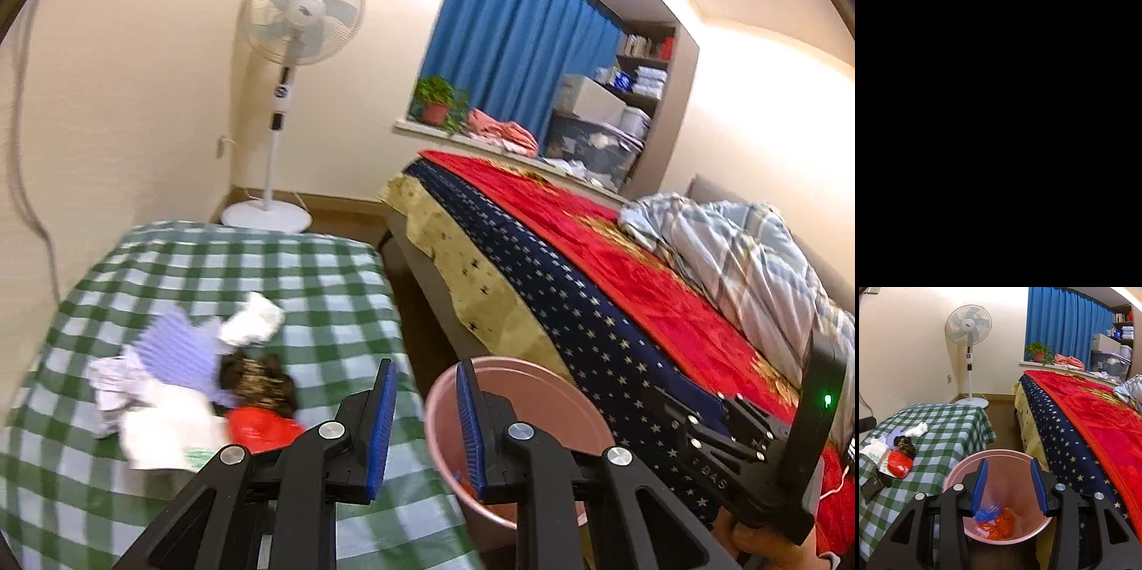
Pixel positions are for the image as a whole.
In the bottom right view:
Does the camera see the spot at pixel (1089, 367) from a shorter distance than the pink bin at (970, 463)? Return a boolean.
False

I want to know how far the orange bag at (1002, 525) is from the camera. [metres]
0.372 m.

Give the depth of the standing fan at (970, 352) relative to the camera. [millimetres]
1163 mm.

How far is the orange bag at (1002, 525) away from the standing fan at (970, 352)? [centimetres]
138.5 cm.

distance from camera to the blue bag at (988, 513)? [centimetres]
40.2 cm.

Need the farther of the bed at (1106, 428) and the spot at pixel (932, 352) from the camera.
The spot at pixel (932, 352).

